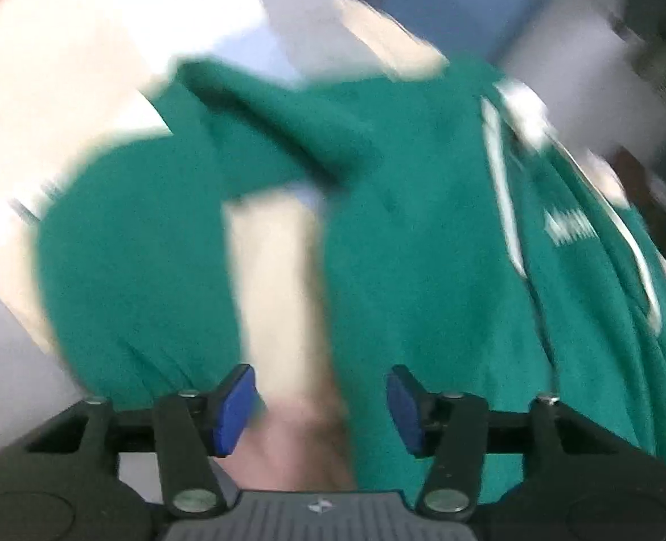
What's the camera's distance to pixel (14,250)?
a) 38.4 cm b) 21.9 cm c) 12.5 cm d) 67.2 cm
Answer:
b
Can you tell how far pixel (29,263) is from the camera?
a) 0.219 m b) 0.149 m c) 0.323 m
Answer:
a
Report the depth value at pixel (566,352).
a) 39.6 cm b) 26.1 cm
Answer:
a
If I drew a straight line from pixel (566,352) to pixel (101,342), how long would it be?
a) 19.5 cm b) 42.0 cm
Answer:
b
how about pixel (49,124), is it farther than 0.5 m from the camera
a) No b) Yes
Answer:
a
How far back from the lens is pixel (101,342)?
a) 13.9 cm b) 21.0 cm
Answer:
b
